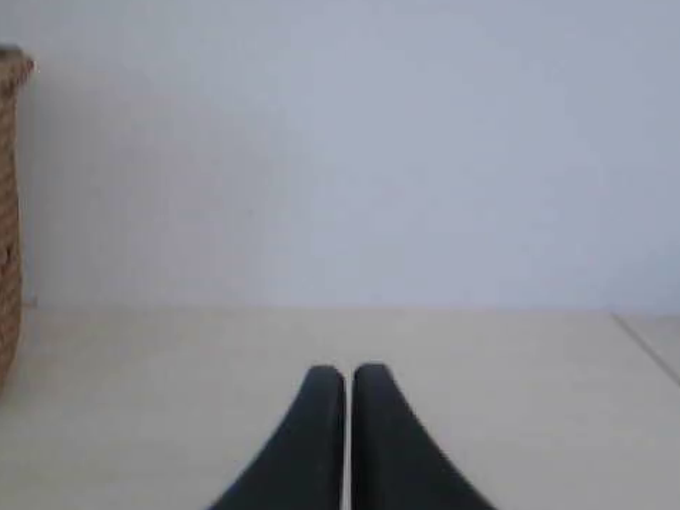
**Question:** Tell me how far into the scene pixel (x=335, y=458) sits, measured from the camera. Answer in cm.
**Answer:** About 8.8 cm from the camera.

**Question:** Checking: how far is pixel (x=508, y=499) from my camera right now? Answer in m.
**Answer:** I'd say 0.460 m.

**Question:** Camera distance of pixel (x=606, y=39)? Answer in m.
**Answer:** The depth is 0.616 m.

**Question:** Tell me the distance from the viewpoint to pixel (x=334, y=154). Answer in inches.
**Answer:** About 25.3 in.

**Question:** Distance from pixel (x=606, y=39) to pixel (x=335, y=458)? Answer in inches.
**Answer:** The distance is about 24.4 in.

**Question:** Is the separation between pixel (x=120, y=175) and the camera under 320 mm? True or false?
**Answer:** false

